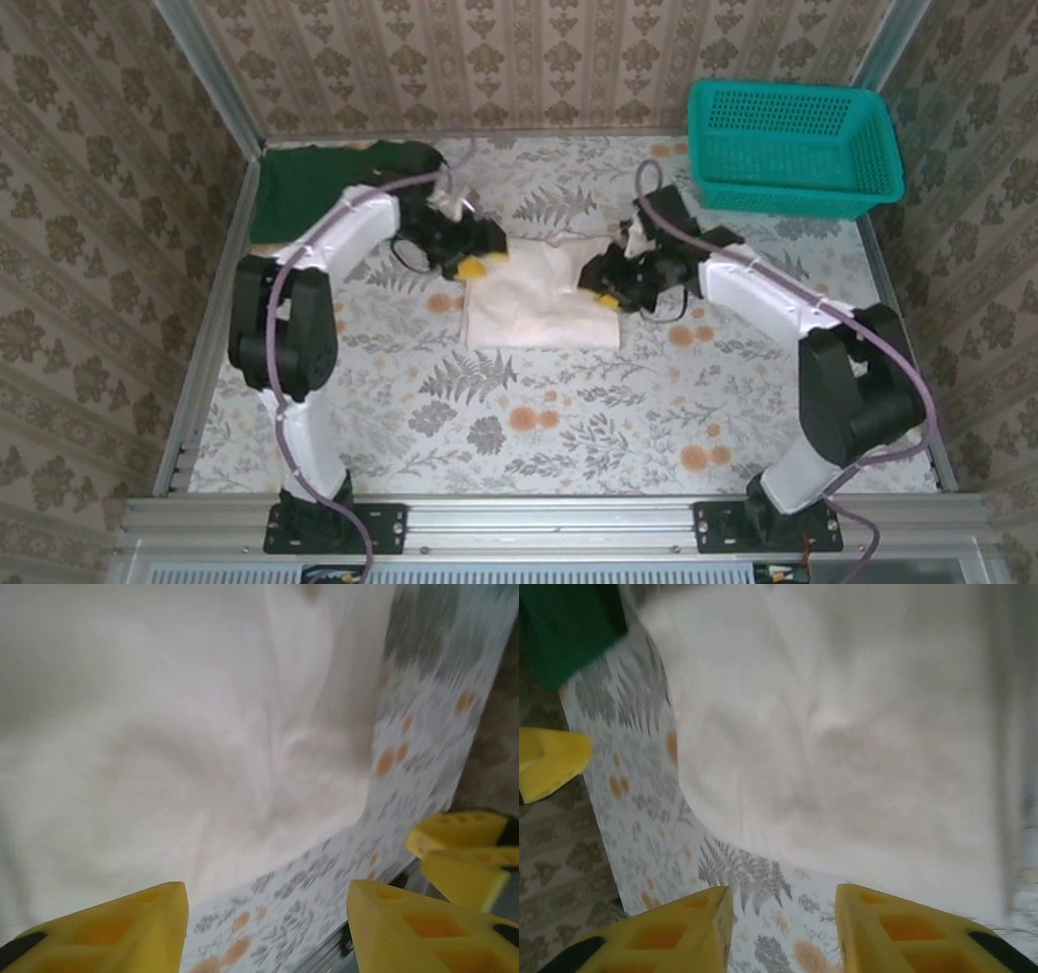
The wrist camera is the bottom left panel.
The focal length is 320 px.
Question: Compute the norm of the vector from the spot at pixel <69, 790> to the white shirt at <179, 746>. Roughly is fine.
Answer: 6 centimetres.

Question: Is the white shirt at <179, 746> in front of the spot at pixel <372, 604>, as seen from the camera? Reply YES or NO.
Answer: YES.

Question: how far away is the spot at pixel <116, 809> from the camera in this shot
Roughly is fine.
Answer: 17 centimetres.

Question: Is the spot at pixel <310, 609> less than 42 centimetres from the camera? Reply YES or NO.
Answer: YES.

